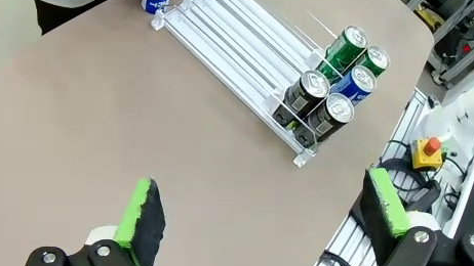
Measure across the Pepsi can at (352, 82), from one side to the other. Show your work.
Actual span ≈ 5.2 cm
Edge pixels: (345, 74), (366, 97)
Span in the image = √((366 - 345)² + (97 - 74)²) = 31 px
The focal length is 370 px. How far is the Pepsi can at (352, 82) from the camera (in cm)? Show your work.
Distance from the camera = focal length × actual span / span in the image = 370 × 5.2 / 31 = 62.1 cm
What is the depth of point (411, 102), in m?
1.058
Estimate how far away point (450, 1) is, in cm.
254.1
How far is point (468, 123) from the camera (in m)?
0.860
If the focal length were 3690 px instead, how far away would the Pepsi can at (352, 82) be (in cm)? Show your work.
Distance from the camera = focal length × actual span / span in the image = 3690 × 5.2 / 31 = 619.0 cm
